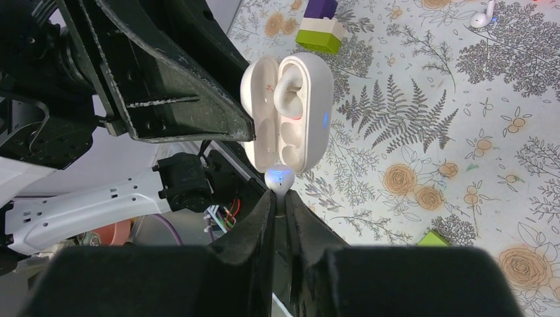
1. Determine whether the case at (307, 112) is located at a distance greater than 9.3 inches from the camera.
No.
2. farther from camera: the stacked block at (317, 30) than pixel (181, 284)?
Yes.
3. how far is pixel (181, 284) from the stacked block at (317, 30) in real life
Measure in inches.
17.8
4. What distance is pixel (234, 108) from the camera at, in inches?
5.6
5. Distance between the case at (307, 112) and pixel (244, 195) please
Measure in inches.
16.0
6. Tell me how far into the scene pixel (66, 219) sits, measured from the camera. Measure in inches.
15.0
